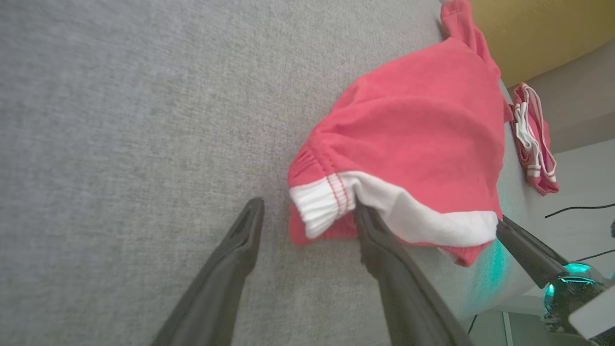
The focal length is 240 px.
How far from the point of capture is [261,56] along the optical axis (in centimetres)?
12.1

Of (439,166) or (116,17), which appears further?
(439,166)

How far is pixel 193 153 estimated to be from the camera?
0.320 feet

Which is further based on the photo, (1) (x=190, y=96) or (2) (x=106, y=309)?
(1) (x=190, y=96)

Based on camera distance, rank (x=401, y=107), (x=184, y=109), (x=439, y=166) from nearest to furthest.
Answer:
(x=184, y=109) < (x=401, y=107) < (x=439, y=166)

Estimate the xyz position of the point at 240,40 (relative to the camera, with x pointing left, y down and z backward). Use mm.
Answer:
(33, -72, -116)

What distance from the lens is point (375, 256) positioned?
0.080 m

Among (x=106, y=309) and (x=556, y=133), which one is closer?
(x=106, y=309)

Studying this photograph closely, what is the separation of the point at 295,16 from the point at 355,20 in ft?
0.197

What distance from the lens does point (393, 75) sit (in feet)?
0.551

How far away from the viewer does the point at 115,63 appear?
0.086 meters

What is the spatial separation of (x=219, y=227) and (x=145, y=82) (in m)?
0.065

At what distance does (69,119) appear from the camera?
77 mm

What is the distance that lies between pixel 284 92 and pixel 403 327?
0.115 metres

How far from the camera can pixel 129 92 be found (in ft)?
0.286

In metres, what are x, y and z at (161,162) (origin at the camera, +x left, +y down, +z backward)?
(0.057, -0.008, -0.091)

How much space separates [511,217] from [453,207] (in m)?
0.234

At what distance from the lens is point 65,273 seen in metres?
0.073

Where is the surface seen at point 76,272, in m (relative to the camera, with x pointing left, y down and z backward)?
(0.077, 0.030, -0.075)

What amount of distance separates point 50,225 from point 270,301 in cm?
8.9

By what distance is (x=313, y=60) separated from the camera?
0.464 feet

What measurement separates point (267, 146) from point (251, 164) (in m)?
0.013

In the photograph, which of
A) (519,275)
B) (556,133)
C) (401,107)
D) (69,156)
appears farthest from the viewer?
(556,133)
